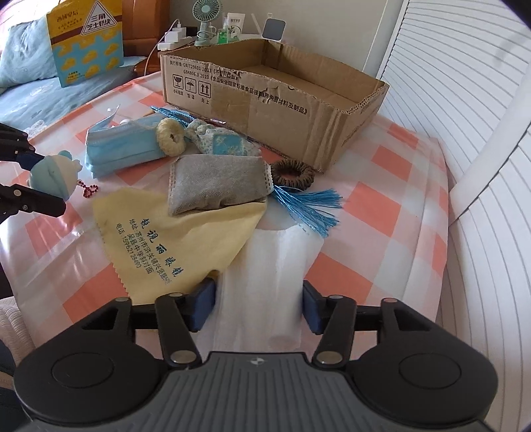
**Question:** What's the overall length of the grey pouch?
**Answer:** ~89 millimeters.

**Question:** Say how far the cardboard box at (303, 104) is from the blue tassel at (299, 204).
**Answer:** ~91 millimeters.

